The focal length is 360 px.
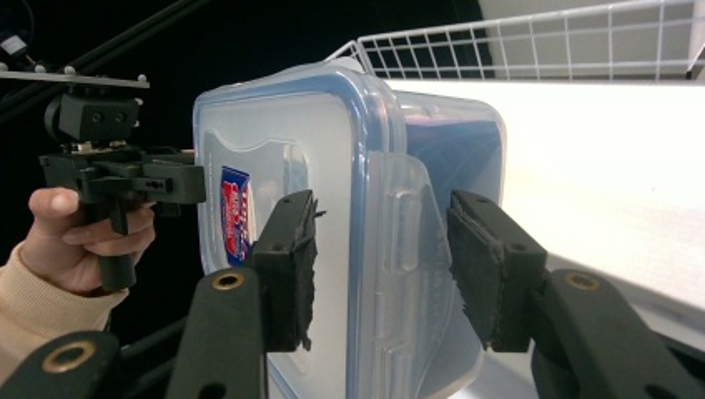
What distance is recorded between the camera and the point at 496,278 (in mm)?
74

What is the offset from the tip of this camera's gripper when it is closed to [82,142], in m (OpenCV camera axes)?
(-0.208, -0.049, 0.153)

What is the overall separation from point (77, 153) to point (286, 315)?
0.270 m

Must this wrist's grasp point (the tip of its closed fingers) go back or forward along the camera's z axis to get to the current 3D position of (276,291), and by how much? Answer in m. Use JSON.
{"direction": "back", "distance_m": 0.039}

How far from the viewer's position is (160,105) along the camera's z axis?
3.300 feet

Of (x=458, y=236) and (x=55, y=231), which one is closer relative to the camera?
(x=458, y=236)

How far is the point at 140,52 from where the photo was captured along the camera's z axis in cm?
94.2

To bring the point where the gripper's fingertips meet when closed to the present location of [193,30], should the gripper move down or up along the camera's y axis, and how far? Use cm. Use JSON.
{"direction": "up", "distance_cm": 47.4}

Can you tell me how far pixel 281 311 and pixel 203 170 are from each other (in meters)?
0.185

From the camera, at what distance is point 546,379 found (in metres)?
0.067

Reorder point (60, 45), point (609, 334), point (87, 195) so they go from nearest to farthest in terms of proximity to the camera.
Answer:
point (609, 334), point (87, 195), point (60, 45)

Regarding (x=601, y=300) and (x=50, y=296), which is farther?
(x=50, y=296)

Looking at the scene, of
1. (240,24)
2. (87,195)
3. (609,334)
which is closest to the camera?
(609,334)

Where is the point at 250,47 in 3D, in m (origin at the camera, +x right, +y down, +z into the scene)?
(-0.311, -0.465, 1.103)

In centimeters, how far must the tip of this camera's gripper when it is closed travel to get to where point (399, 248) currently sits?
1.8

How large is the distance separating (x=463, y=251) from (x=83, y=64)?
1.104m

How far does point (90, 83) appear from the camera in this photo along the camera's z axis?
10.32 inches

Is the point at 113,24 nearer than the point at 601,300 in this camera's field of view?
No

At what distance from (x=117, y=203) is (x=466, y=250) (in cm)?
24.8

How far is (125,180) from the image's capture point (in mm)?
229

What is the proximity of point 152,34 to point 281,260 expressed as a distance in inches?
43.36

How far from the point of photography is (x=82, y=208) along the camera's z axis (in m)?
0.278

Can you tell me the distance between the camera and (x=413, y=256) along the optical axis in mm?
98

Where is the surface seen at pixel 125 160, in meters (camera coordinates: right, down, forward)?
(-0.174, -0.030, 0.276)

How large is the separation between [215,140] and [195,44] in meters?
0.937

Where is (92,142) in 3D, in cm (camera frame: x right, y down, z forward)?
(-19.7, -4.3, 27.2)

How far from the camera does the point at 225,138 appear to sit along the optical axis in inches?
8.68
